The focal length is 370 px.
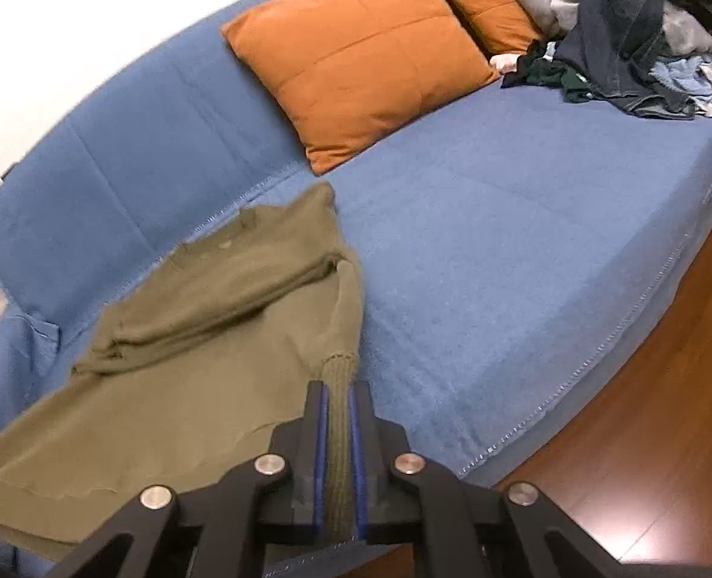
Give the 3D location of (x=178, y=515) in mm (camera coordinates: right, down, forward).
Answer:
(-37, 48, 61)

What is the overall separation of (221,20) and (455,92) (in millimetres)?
540

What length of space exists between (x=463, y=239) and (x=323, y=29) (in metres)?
0.532

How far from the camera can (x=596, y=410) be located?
57.8 cm

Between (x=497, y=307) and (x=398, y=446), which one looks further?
(x=497, y=307)

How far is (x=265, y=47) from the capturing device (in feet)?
1.996

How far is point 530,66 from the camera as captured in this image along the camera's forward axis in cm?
70.6

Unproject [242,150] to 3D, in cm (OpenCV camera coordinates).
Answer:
(-24.2, -29.9, 73.1)

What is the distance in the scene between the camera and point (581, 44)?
572 millimetres

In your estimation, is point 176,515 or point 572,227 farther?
point 572,227

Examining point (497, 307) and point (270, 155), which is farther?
point (270, 155)

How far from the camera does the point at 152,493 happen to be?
0.203ft

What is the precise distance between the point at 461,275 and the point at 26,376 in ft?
2.950

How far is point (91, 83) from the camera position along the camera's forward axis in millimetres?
591

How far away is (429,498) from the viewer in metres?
0.067

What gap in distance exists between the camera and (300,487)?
0.074 m

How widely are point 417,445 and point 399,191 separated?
376 mm

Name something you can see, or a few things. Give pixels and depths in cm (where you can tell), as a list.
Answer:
- brown wooden floor (682, 393)
- blue fabric sofa (514, 255): 38.0 cm
